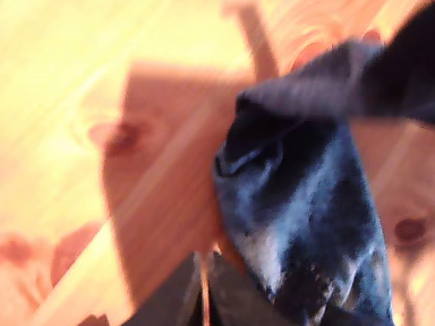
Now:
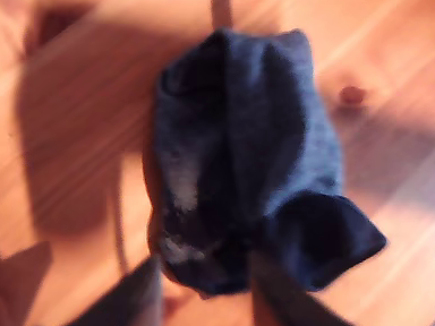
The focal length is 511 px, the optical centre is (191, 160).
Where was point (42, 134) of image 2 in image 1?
out of view
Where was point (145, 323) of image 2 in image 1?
on the gripper
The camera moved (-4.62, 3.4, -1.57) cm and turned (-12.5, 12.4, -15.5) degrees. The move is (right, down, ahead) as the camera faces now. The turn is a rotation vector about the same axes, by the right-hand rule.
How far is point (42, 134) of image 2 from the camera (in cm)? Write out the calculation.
Match in image 1: out of view, so can't triangulate
Estimated depth ≈ 22.7 cm
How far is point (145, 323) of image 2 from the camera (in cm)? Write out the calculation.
Match in image 1: it moves with the camera, so can't triangulate
Estimated depth ≈ 11.0 cm
